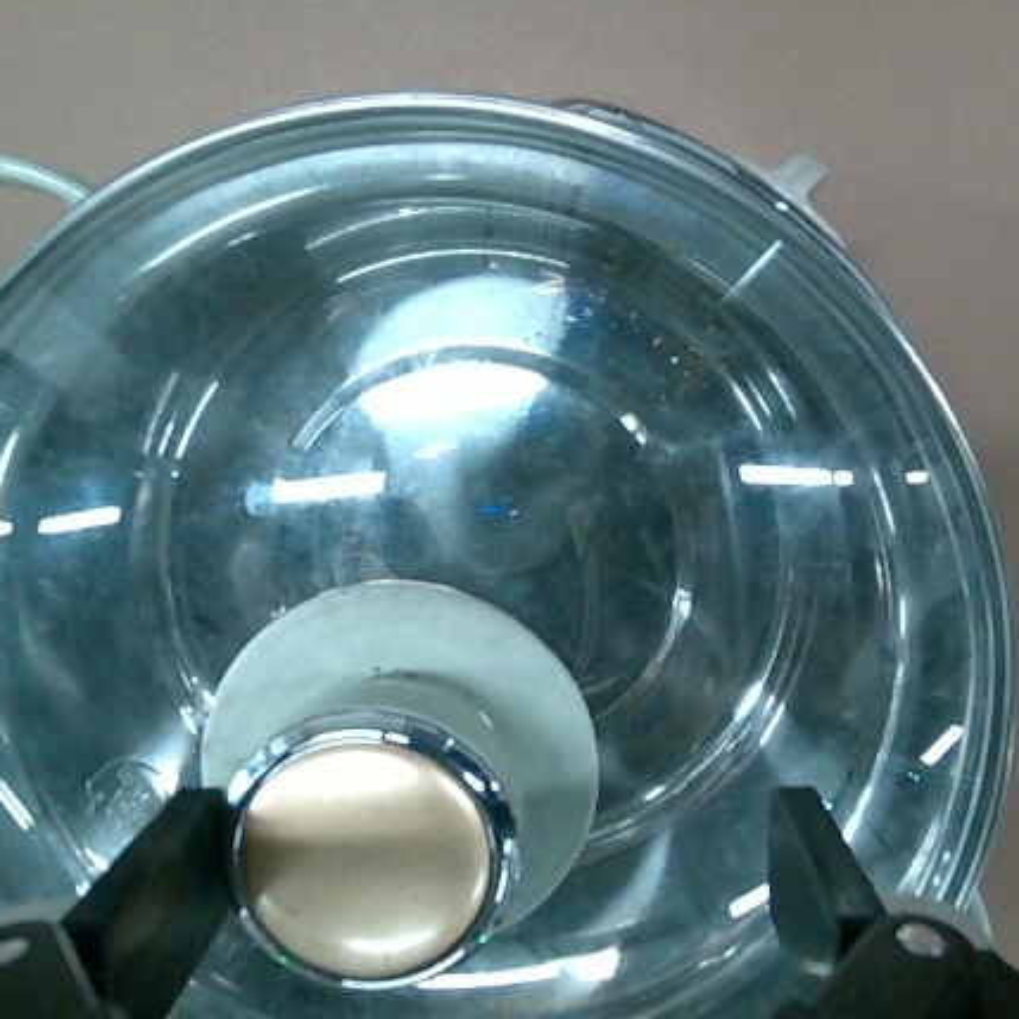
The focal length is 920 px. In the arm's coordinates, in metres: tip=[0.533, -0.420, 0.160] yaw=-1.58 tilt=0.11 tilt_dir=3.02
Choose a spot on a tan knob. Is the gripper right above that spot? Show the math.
Tan knob: pixel (366, 853)
Spot straight below the gripper: (500, 807)
Offset right in the image ≈ -0.017 m
Offset up in the image ≈ 0.011 m, ignoring height (the point only appears below the landing spot because of the viewpoint)
Image right, in the arm's axes = (cos(yaw), sin(yaw)) = (cos(-1.58), sin(-1.58)) = (-0.009, -1.000)
Image up, in the arm's axes = (-sin(yaw), cos(yaw)) = (1.000, -0.009)
Move = offset right × image right + offset up × image up = -0.017 × (-0.009, -1.000) + 0.011 × (1.000, -0.009) = (0.011, 0.017) m
New position = tip + move = (0.533, -0.420) + (0.011, 0.017) = (0.544, -0.403) m
Length of the move = √(0.011² + 0.017²) = 0.02025 m
Lined up (within 0.02 m)? 0.02025 ≥ 0.02, so no
